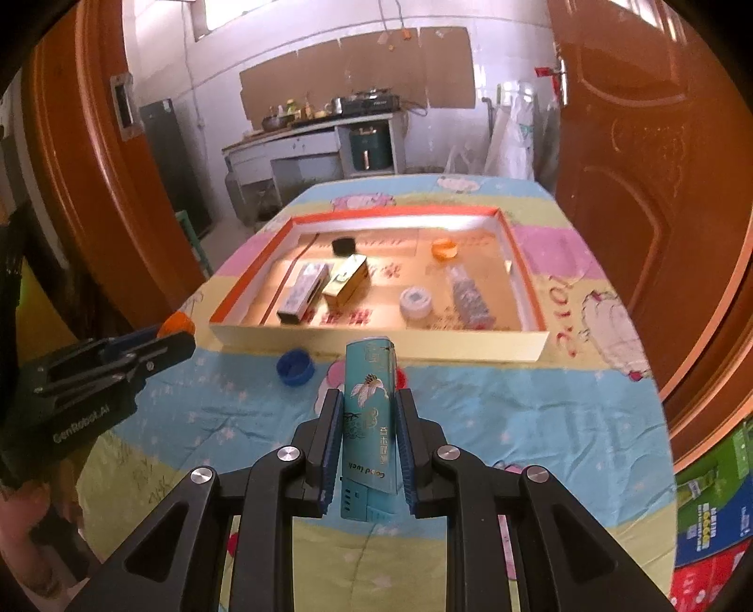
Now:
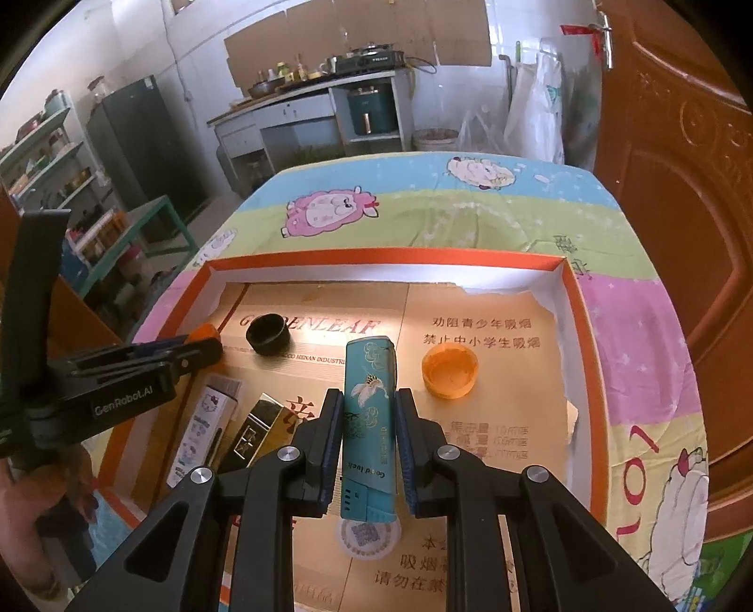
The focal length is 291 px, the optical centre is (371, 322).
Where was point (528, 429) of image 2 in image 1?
[486, 269]
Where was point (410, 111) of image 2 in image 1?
[403, 150]
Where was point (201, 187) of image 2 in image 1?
[207, 211]
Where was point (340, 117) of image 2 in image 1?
[343, 153]
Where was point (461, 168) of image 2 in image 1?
[446, 182]
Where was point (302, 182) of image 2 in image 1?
[337, 190]
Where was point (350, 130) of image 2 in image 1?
[351, 165]
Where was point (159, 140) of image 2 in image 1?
[171, 162]
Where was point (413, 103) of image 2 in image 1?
[406, 142]
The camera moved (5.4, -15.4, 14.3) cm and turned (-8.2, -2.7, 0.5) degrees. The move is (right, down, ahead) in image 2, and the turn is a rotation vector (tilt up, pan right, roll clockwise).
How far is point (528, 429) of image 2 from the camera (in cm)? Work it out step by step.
Match in image 1: (486, 269)
Lens distortion: too large to triangulate
Depth ≈ 12.9 cm
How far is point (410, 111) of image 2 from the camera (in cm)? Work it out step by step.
Match in image 1: (403, 150)
Lens distortion: too large to triangulate
Depth ≈ 136.3 cm
